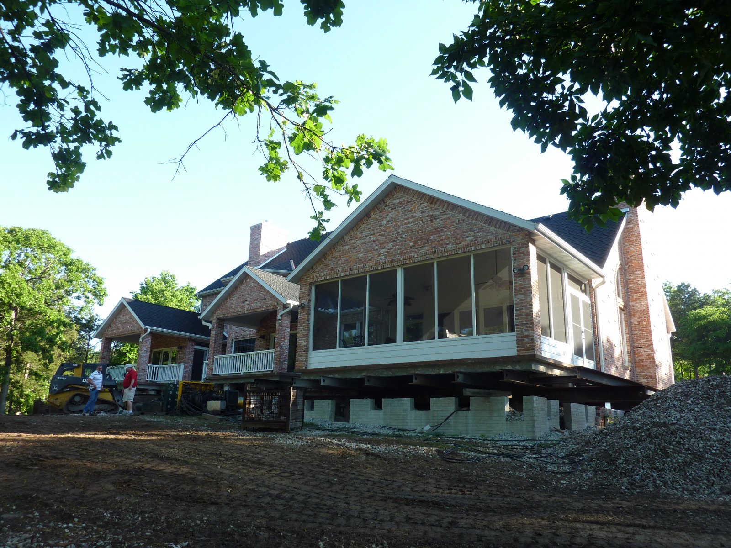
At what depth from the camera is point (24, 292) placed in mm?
30984

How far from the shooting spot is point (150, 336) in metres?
28.2

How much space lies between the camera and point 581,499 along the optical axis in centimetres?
714

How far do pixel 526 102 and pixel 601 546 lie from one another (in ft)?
16.3

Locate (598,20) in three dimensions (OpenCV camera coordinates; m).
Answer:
(2.41, -2.61, 5.89)

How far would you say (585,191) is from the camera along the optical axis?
7375 millimetres

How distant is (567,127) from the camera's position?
6.99m

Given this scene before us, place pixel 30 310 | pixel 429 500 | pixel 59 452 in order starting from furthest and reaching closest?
pixel 30 310 → pixel 59 452 → pixel 429 500

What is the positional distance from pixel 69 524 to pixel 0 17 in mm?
5068

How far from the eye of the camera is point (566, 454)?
401 inches

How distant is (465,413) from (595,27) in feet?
32.3

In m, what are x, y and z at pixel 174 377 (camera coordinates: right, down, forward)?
(-9.10, 4.94, 27.23)

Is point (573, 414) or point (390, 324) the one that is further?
point (390, 324)

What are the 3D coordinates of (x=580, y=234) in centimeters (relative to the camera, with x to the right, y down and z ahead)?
(746, -139, 1980)

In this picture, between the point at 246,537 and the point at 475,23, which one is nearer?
the point at 246,537

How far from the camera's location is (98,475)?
22.2ft

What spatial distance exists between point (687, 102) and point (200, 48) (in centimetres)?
560

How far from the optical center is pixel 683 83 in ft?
21.1

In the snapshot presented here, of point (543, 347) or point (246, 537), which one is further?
point (543, 347)

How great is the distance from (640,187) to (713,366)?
121ft

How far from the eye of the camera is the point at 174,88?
710cm

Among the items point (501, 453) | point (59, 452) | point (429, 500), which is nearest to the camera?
point (429, 500)

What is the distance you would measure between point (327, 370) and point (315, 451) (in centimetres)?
715
